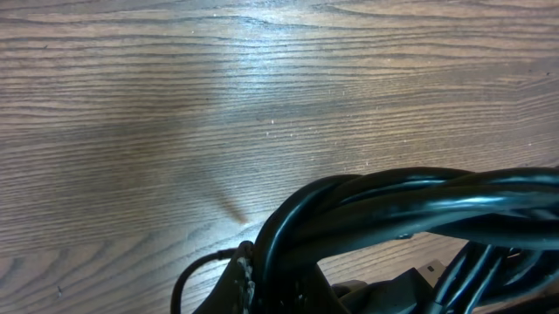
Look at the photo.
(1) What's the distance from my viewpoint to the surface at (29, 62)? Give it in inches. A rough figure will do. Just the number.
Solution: 7
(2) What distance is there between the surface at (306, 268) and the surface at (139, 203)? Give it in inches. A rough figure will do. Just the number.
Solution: 7
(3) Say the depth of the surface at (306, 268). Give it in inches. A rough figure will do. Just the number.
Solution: 3
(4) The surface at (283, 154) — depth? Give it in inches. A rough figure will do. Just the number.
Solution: 9
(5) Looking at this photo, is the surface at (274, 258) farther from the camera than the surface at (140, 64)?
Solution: No.
